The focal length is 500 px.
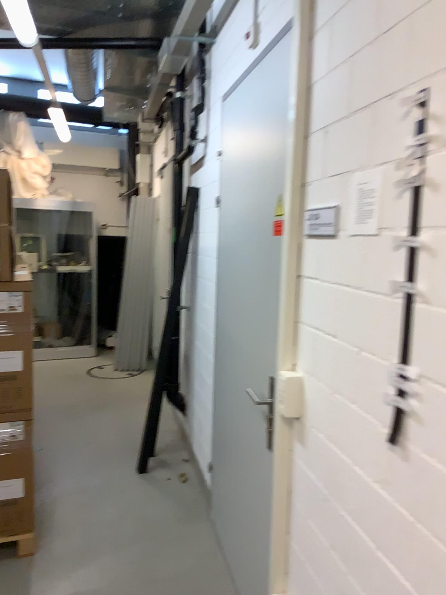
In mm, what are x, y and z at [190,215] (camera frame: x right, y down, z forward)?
(-221, -567, 3462)

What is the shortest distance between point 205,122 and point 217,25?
1.91 ft

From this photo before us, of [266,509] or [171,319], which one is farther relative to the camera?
[171,319]

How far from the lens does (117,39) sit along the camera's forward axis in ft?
11.7

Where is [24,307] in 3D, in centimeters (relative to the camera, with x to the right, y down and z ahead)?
(-94, 5, 241)

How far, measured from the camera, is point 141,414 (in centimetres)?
451

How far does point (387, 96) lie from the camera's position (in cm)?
113

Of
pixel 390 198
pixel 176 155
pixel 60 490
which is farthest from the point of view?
pixel 176 155

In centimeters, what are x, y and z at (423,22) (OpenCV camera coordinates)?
(40, -55, 100)

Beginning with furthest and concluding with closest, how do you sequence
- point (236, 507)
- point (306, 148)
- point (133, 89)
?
point (133, 89) > point (236, 507) > point (306, 148)

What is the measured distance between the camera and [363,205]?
124 cm

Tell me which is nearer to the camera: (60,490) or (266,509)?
(266,509)

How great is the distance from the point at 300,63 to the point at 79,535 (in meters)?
2.49

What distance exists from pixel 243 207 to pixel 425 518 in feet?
4.99

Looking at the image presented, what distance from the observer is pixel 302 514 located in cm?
162

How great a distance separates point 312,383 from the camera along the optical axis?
155cm

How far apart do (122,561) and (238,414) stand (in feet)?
3.15

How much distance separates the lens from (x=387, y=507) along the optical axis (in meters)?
1.14

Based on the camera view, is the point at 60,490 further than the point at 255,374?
Yes

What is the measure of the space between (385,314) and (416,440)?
0.91 feet

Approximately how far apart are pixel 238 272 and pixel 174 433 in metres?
2.07

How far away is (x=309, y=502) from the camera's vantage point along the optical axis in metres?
1.56

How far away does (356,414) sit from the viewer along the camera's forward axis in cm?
128
